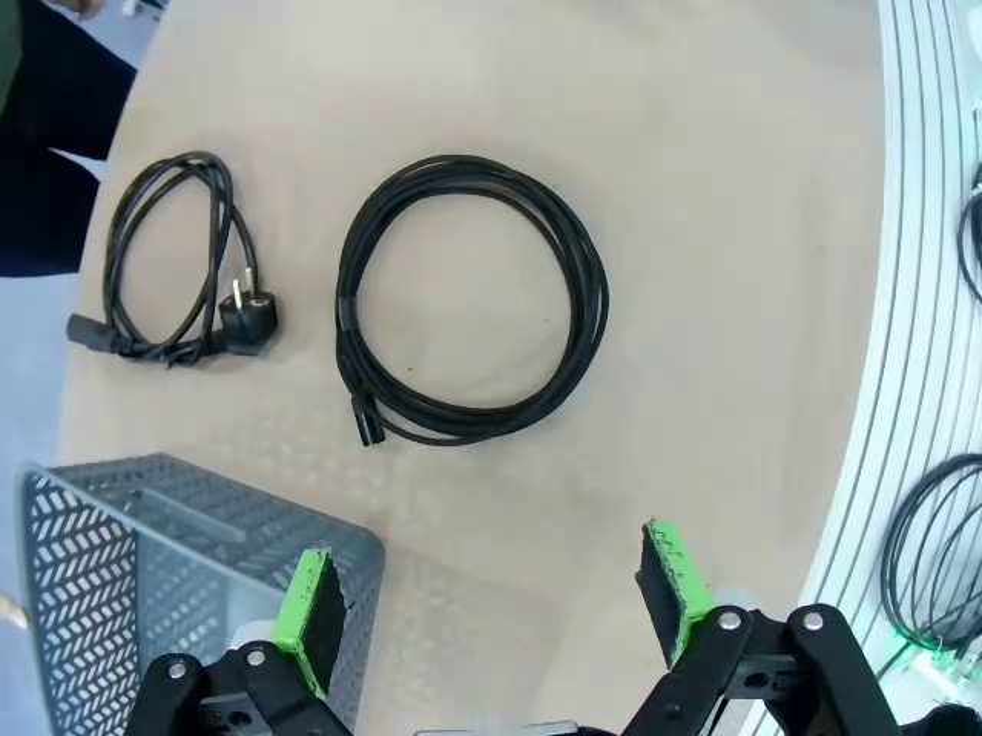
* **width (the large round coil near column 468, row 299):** 0.162 m
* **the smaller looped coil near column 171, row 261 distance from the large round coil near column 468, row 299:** 0.225 m
